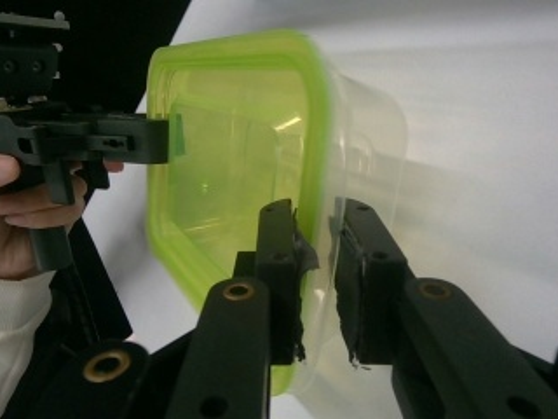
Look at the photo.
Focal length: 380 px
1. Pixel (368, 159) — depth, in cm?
Roughly 15.5 cm
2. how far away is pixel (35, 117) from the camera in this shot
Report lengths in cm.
Roughly 22.4 cm
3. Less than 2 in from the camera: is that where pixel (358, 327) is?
No
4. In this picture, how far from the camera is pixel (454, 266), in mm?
Roughly 131 mm
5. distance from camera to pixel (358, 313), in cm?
Roughly 7.7 cm
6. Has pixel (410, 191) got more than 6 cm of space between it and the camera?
Yes
